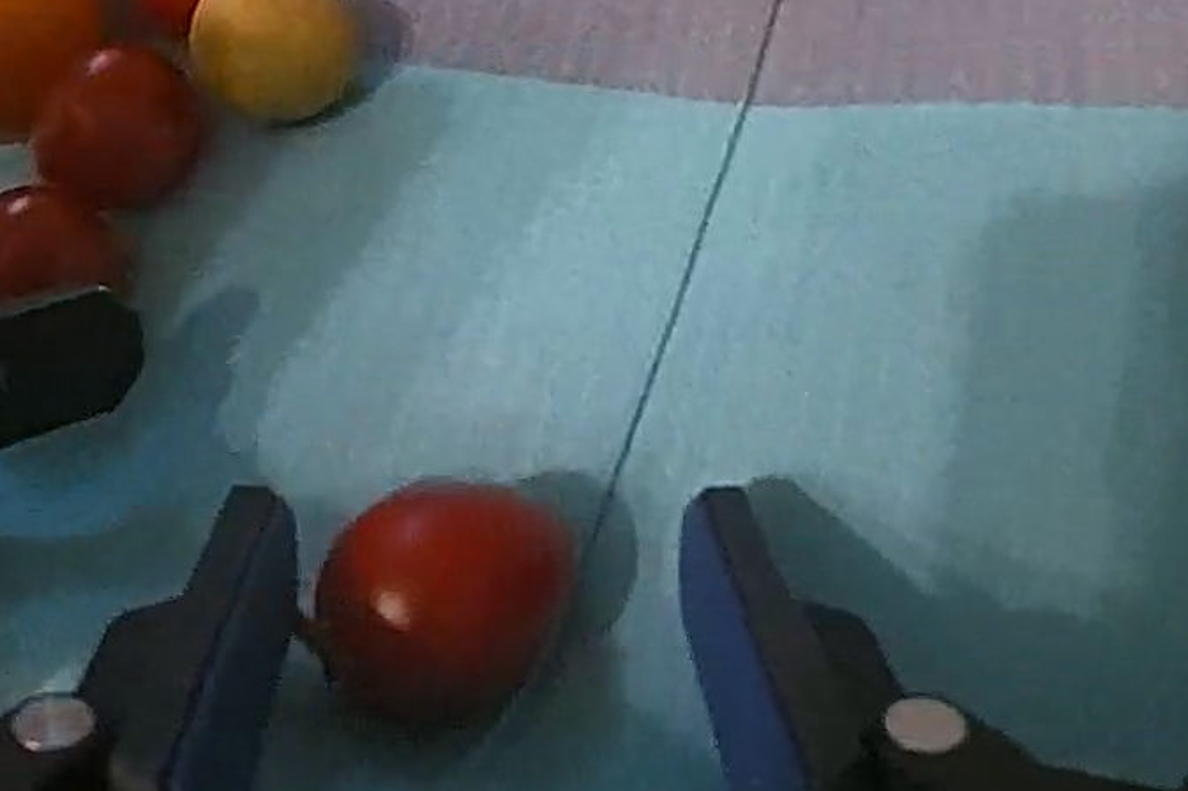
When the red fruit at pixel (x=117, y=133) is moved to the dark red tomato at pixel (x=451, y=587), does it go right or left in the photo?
right
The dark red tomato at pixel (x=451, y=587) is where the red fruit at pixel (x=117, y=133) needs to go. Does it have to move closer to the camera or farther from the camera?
closer
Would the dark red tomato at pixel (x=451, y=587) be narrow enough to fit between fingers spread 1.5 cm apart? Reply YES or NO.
NO
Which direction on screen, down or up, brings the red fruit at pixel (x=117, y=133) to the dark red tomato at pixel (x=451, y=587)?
down
